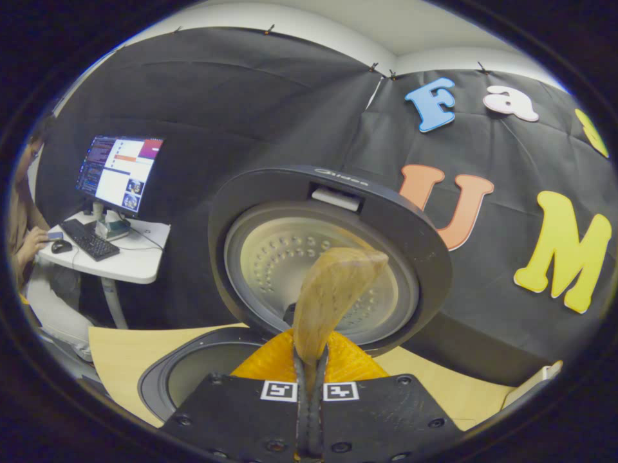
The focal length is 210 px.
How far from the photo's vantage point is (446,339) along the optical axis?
1.464ft

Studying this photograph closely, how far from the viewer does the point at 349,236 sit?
12.5 cm

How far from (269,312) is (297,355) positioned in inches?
4.60

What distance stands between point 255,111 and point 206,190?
0.411 metres

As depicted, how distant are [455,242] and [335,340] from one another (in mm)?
597

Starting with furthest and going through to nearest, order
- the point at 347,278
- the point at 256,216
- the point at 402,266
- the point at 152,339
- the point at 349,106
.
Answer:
the point at 349,106 → the point at 152,339 → the point at 256,216 → the point at 402,266 → the point at 347,278

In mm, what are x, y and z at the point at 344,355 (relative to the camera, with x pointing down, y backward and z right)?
(74, -93, 19)

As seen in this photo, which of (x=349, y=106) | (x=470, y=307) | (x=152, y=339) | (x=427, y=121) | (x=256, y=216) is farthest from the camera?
(x=349, y=106)

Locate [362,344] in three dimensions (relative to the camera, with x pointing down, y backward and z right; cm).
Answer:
(11.8, -16.6, 5.1)

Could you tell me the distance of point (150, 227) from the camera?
681 mm

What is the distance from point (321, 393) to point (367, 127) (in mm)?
1159

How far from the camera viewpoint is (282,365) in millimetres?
83

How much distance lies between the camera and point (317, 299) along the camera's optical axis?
3.47 inches

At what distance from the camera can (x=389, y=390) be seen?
2.16 inches

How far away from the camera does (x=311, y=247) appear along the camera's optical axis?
14.5 centimetres

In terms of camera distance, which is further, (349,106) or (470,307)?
(349,106)

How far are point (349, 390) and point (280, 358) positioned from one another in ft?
0.146

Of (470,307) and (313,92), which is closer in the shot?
(470,307)

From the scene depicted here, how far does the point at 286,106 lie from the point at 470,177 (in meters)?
0.784

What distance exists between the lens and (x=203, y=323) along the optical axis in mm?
859

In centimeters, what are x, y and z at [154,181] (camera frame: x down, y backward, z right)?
(-24.6, -65.9, -61.2)

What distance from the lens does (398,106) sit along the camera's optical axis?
2.764 ft

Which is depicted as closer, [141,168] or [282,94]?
[141,168]
